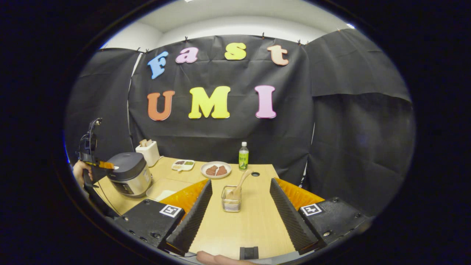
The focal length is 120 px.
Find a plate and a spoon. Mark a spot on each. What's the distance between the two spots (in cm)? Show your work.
Plate: at (216, 163), depth ≈ 81.6 cm
Spoon: at (233, 195), depth ≈ 42.5 cm
Gap across the image ≈ 13.9 cm
Depth gap = 81.6 - 42.5 = 39.1 cm
Distance = √(gap across the image² + depth gap²) = √(13.9² + 39.1²) = 41.5 cm
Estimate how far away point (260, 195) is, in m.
0.504
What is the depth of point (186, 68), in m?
0.865
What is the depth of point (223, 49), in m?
0.840
